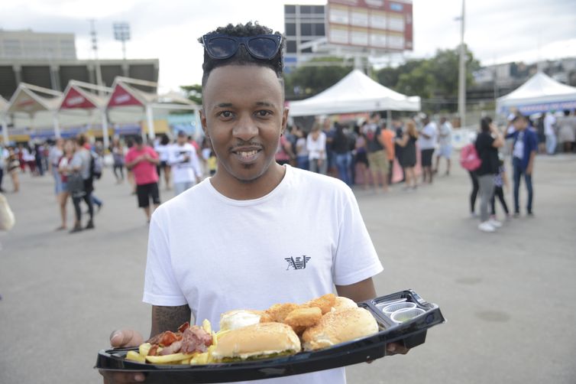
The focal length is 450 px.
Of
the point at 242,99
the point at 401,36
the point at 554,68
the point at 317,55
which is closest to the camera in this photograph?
the point at 242,99

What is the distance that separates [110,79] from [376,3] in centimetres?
4338

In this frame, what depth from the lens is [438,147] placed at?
15289mm

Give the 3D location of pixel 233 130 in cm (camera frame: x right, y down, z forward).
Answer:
(-18, -20, 151)

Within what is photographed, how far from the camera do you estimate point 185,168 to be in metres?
9.53

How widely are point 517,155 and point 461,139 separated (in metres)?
17.0

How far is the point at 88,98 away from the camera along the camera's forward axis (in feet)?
82.2

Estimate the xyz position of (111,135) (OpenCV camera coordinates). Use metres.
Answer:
(-18.53, -5.96, 47.53)

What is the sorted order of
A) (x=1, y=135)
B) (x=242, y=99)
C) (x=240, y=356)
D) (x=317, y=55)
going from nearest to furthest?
(x=240, y=356)
(x=242, y=99)
(x=1, y=135)
(x=317, y=55)

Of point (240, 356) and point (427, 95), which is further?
point (427, 95)

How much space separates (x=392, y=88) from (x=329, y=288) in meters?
63.6

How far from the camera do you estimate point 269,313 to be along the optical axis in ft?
4.46

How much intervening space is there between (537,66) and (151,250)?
8609cm

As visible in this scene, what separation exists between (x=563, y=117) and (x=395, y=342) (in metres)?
22.6

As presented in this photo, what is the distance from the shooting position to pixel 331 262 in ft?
5.35

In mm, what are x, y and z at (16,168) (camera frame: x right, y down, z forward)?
(-10702, -918, 17875)

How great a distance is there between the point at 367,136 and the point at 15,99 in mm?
27086

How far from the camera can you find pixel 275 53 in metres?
1.59

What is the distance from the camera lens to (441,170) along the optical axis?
53.6ft

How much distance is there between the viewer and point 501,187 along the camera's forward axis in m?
8.02

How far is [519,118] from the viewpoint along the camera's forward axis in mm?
8352

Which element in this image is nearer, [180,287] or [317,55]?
[180,287]

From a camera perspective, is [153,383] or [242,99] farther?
[242,99]
